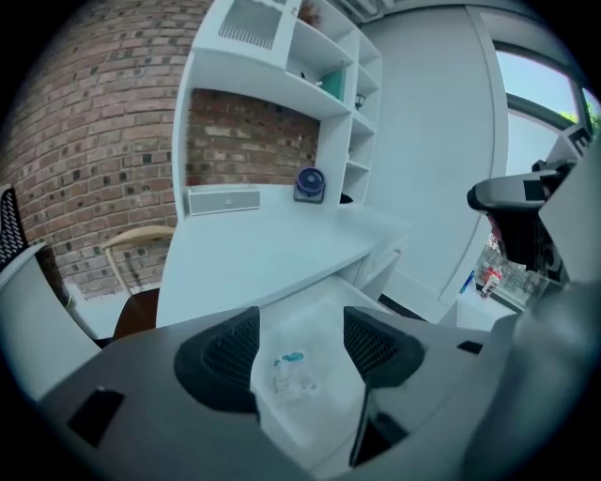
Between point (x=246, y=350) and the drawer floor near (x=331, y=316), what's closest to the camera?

point (x=246, y=350)

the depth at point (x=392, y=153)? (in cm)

roughly 74 centimetres

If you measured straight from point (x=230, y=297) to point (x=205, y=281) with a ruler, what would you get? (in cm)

roughly 5 centimetres

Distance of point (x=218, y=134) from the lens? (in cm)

roughly 50 centimetres

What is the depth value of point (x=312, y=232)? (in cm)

roughly 36 centimetres

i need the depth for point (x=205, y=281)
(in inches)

roughly 6 inches

